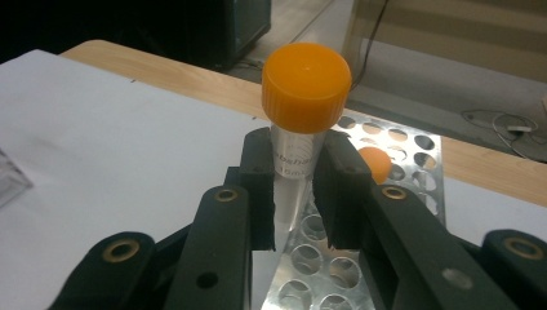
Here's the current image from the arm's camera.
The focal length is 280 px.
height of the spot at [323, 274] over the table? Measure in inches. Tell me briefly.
Measured up from the table, the spot at [323, 274] is at 2.9in.
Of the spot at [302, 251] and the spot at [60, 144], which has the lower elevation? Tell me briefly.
Of the spot at [302, 251] and the spot at [60, 144], the spot at [60, 144] is lower.
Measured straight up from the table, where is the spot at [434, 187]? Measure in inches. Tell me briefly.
Relative to the table, the height of the spot at [434, 187] is 2.9in.
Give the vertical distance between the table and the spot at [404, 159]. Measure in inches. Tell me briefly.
Measured up from the table, the spot at [404, 159] is at 2.9in.
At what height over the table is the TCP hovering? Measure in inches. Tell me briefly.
The fingertips are 6.1in off the table.
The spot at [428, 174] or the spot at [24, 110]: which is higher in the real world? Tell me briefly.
The one that's higher is the spot at [428, 174].
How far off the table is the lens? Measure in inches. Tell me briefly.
The lens's height over the table is 9.5in.
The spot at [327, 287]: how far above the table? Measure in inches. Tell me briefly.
The spot at [327, 287] is 2.9in above the table.
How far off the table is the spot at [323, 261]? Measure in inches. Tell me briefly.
Relative to the table, the height of the spot at [323, 261] is 2.9in.
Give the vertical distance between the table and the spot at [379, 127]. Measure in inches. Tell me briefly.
The spot at [379, 127] is 2.9in above the table.
